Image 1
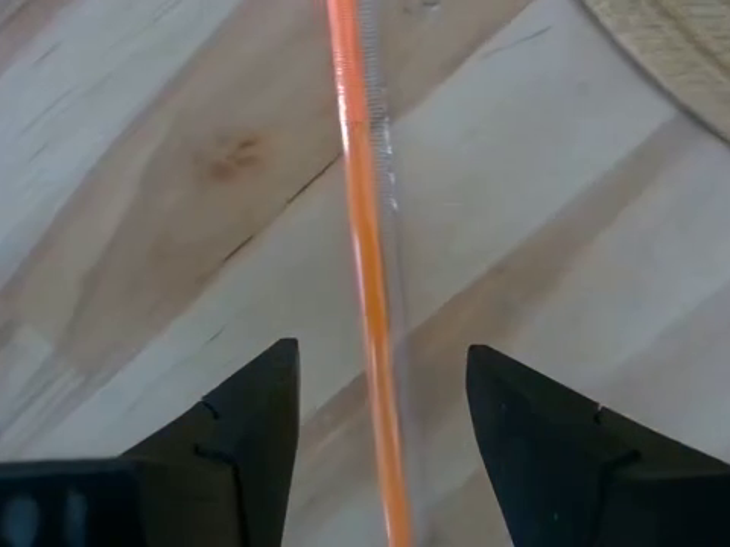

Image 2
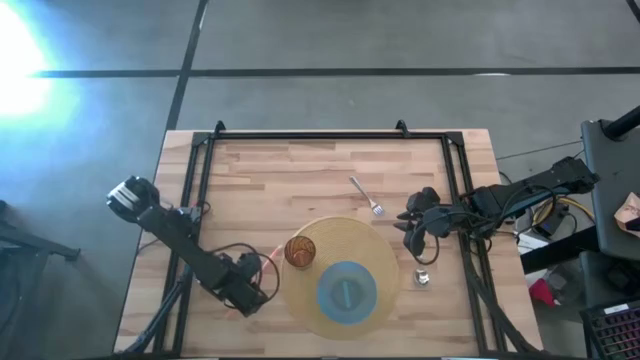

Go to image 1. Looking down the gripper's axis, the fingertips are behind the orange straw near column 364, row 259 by 1 inch.
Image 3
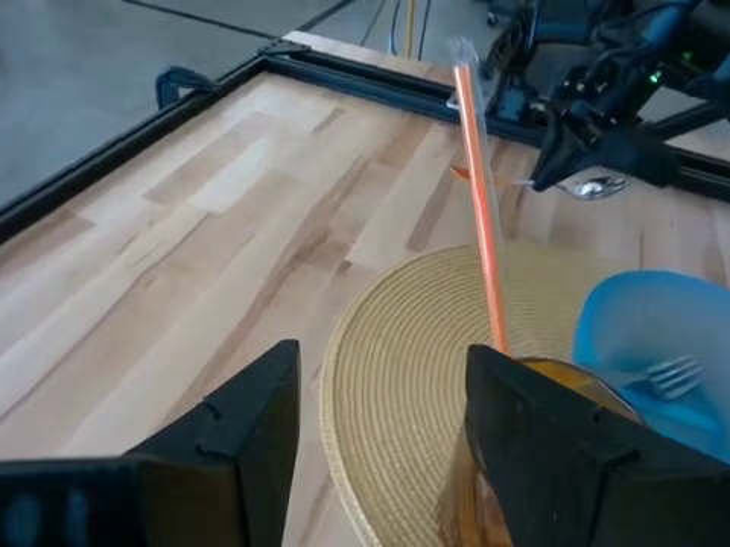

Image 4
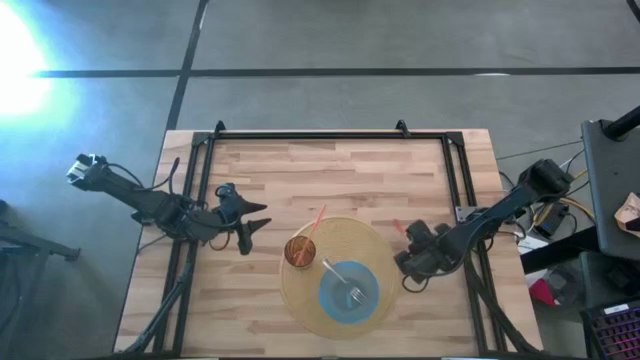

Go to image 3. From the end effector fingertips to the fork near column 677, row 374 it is 15 inches.
